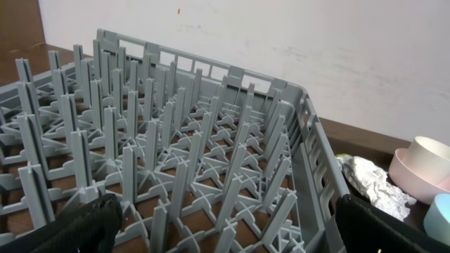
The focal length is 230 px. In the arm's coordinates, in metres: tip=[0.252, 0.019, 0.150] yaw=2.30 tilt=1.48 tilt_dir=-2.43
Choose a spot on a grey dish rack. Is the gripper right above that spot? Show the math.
Grey dish rack: pixel (107, 109)
Where the gripper would land: below the picture
Error right in the picture ≈ -0.124 m
Error up in the picture ≈ 0.169 m
Picture right, in the arm's axes = (cos(yaw), sin(yaw)) = (cos(2.30), sin(2.30)) = (-0.666, 0.746)
Picture up, in the arm's axes = (-sin(yaw), cos(yaw)) = (-0.746, -0.666)
Move = error right × picture right + error up × picture up = -0.124 × (-0.666, 0.746) + 0.169 × (-0.746, -0.666) = (-0.043, -0.205) m
Goal = tip + move = (0.252, 0.019) + (-0.043, -0.205) = (0.209, -0.186) m
Distance to move = √((-0.043)² + (-0.205)²) = 0.209 m
Lined up (within 0.02 m)? 0.209 ≥ 0.02, so no
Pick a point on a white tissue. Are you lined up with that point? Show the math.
White tissue: pixel (366, 176)
Where the gripper would land: below the picture
Error right in the picture ≈ 0.271 m
Error up in the picture ≈ 0.216 m
Picture right, in the arm's axes = (cos(yaw), sin(yaw)) = (cos(2.30), sin(2.30)) = (-0.666, 0.746)
Picture up, in the arm's axes = (-sin(yaw), cos(yaw)) = (-0.746, -0.666)
Move = error right × picture right + error up × picture up = 0.271 × (-0.666, 0.746) + 0.216 × (-0.746, -0.666) = (-0.342, 0.058) m
Goal = tip + move = (0.252, 0.019) + (-0.342, 0.058) = (-0.090, 0.077) m
Distance to move = √((-0.342)² + 0.058²) = 0.347 m
Lined up (within 0.02 m)? 0.347 ≥ 0.02, so no
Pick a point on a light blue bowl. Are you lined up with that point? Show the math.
Light blue bowl: pixel (436, 221)
Where the gripper would land: below the picture
Error right in the picture ≈ 0.331 m
Error up in the picture ≈ 0.138 m
Picture right, in the arm's axes = (cos(yaw), sin(yaw)) = (cos(2.30), sin(2.30)) = (-0.666, 0.746)
Picture up, in the arm's axes = (-sin(yaw), cos(yaw)) = (-0.746, -0.666)
Move = error right × picture right + error up × picture up = 0.331 × (-0.666, 0.746) + 0.138 × (-0.746, -0.666) = (-0.323, 0.155) m
Goal = tip + move = (0.252, 0.019) + (-0.323, 0.155) = (-0.071, 0.174) m
Distance to move = √((-0.323)² + 0.155²) = 0.358 m
Lined up (within 0.02 m)? 0.358 ≥ 0.02, so no
